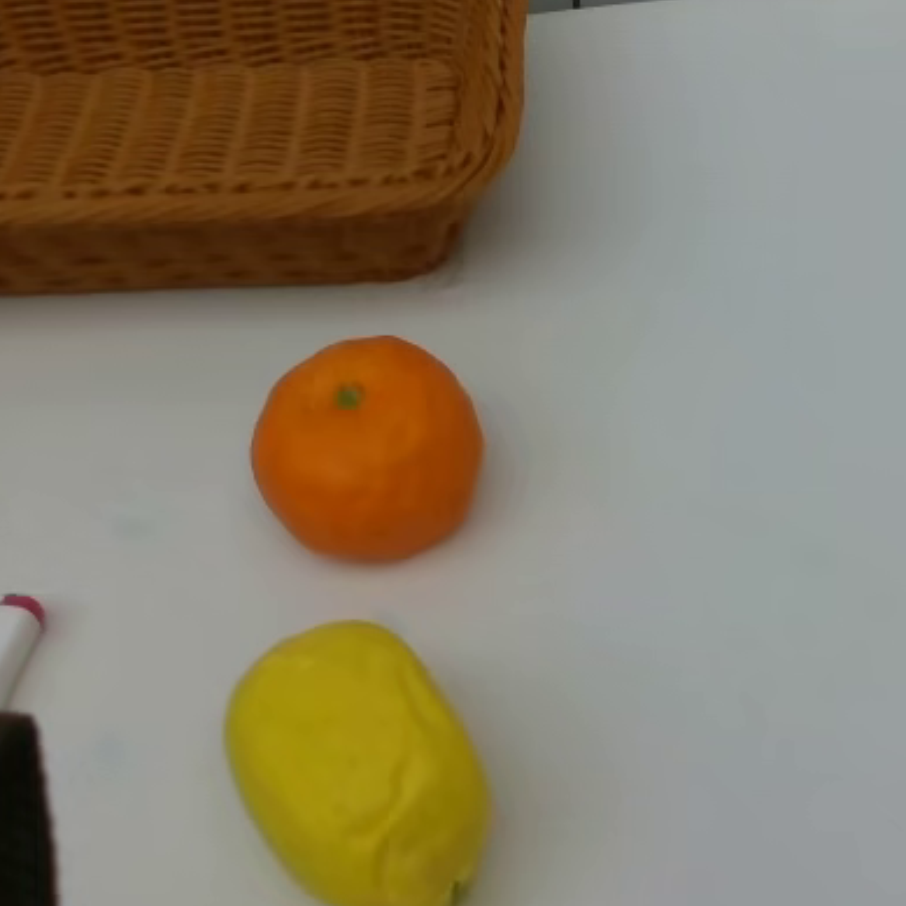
Q1. Does the orange-coloured fruit at (369,432) fit in 3 cm of space side to side? Reply YES or NO.
A1. NO

Q2. Tell me how far into the scene the lemon at (359,776) sits, measured from the camera. I need it in cm.
A2. 34.5

